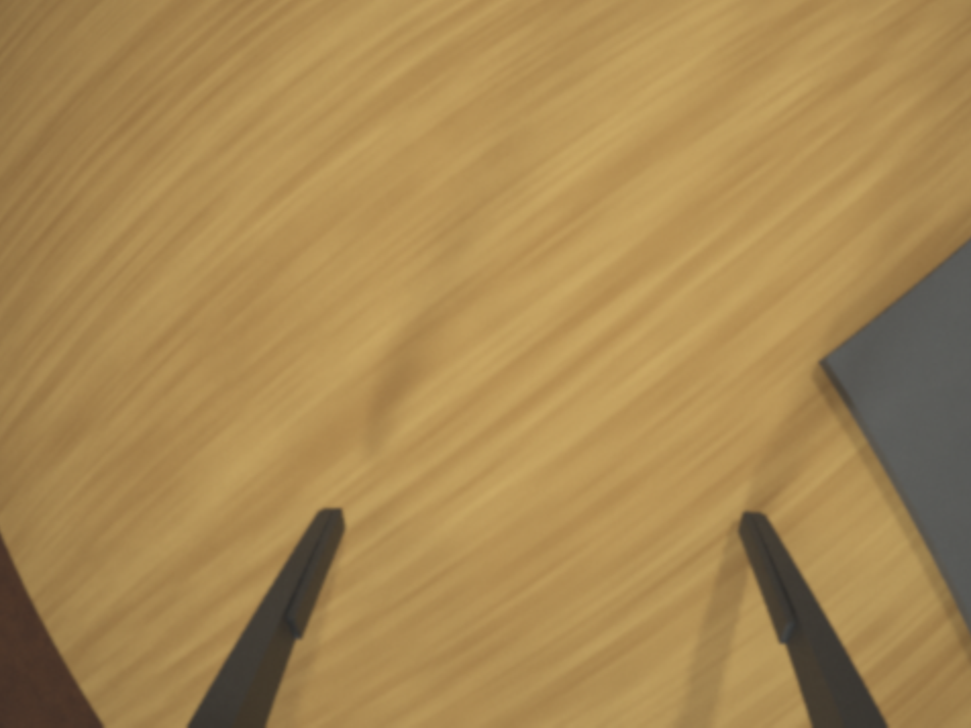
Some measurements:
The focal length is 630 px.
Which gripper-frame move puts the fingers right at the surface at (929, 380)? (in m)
0.071 m to the right, 0.023 m up, 0.007 m forward
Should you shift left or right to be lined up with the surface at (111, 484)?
left
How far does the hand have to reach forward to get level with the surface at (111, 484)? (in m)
0.010 m
